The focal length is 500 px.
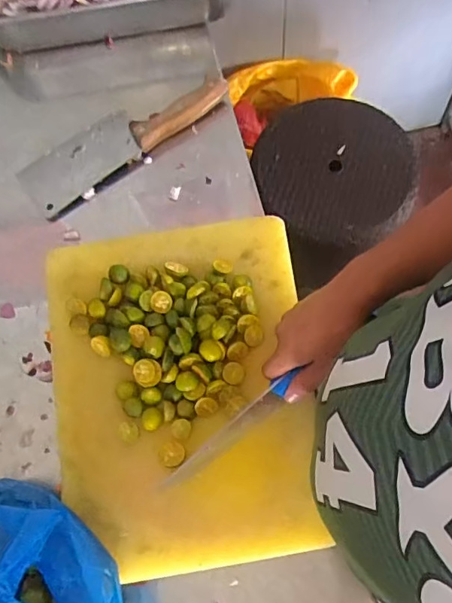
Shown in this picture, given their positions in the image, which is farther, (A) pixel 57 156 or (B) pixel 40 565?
(A) pixel 57 156

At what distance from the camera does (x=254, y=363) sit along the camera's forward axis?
578 mm

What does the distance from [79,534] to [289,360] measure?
27.7 centimetres

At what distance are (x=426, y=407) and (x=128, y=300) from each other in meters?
0.422

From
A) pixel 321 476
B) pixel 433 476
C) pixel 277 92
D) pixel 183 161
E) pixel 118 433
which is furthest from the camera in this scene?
pixel 277 92

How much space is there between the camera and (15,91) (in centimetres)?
87.1

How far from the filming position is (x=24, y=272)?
68.5 cm

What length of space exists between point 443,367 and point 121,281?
0.447 metres

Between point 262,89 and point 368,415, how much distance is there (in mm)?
1101

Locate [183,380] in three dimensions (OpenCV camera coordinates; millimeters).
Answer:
(-47, 93, 575)

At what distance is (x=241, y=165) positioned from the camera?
707 mm

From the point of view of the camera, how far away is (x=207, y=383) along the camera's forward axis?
56.9 centimetres

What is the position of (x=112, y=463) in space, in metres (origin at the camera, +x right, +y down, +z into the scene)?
(-0.126, 0.183, 0.559)

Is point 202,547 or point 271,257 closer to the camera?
point 202,547

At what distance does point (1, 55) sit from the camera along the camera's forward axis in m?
0.807

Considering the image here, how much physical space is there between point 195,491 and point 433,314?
37.1 centimetres

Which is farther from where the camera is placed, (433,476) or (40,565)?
(40,565)

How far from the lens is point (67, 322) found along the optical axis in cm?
61.6

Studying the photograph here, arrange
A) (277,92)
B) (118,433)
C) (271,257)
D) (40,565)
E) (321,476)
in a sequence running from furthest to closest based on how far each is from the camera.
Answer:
(277,92)
(271,257)
(118,433)
(40,565)
(321,476)

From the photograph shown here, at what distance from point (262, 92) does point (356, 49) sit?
262 mm

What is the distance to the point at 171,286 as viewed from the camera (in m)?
0.602

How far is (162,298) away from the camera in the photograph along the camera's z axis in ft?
1.965

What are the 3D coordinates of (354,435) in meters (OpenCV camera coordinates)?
(0.084, 0.087, 0.311)
